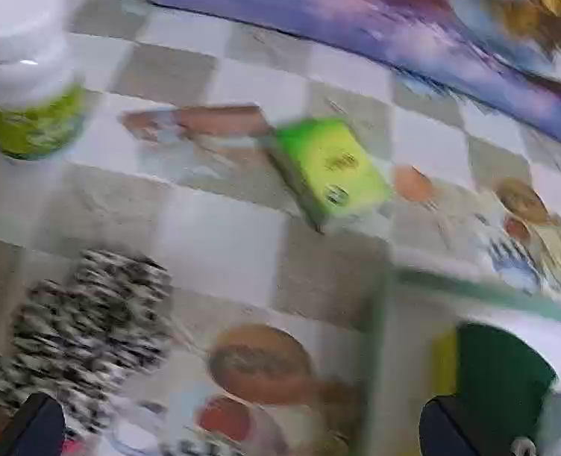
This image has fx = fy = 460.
[request] depth from camera for the white bottle near (24, 73)
(in cm) Digits only.
[reply] 18.4
[request] How far is the surface at (433, 248) from me, looking through this camera, in cm? Digits only.
[reply] 28.0
[request] Check the photo: how much farther is the surface at (486, 125) than the green box near (330, 174), in cm? Digits only.
[reply] 10.5
[request] Can you tell if the surface at (410, 133) is more than 60cm away from the camera? Write 1 for yes and 0 for no.
[reply] 0
[request] The leopard-print scrunchie near (92, 334): how much farther than the surface at (36, 433), in cm? Digits only.
[reply] 9.6
